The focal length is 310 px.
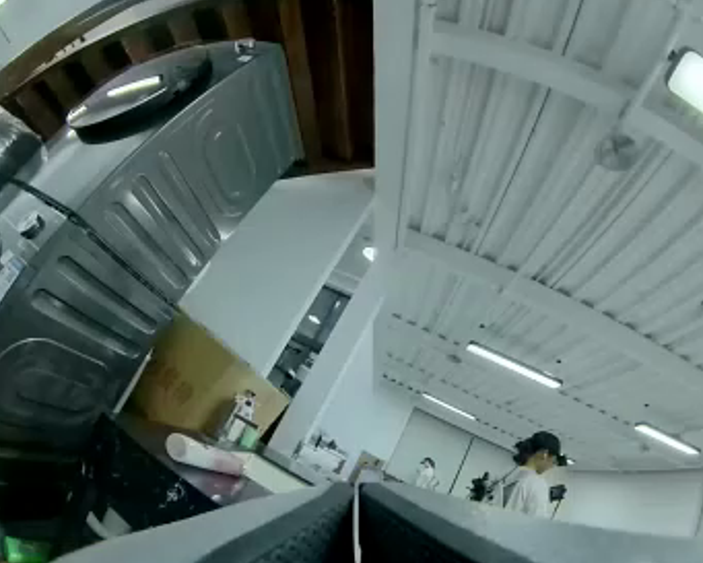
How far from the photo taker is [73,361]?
0.646 m

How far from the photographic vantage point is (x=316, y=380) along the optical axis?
2.457 m

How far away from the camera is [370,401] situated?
249.10 inches

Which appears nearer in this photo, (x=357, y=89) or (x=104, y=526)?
(x=104, y=526)

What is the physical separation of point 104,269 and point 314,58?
1646mm

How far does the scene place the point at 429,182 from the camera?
231.5cm

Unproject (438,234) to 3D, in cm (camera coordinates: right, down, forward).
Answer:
(77.1, -43.5, 274.4)

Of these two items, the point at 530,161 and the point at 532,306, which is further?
the point at 532,306

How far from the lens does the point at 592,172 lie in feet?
5.158

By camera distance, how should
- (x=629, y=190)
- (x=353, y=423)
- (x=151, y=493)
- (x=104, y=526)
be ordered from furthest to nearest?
(x=353, y=423) → (x=629, y=190) → (x=104, y=526) → (x=151, y=493)

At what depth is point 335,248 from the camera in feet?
6.786

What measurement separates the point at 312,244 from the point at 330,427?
201.14 inches

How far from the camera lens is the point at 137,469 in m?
0.458

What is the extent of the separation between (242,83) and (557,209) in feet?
6.661

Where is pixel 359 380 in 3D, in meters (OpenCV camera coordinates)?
(0.180, 2.170, 6.563)

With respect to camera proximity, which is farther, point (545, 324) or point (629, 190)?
point (545, 324)

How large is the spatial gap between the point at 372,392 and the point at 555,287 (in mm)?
4855

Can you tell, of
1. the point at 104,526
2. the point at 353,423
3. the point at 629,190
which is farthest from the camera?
the point at 353,423

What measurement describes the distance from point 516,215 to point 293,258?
1.635m

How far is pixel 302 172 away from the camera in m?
2.224

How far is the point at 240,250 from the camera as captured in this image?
207.7 cm

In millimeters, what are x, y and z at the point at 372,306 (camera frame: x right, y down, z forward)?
(189, 223, 2826)

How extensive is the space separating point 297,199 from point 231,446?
180.2 centimetres
